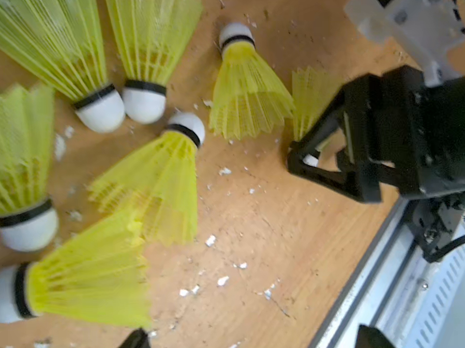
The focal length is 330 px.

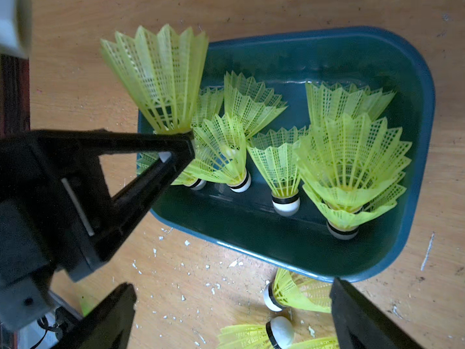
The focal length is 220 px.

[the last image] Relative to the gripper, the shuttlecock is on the left.
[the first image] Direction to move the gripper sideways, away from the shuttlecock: right.
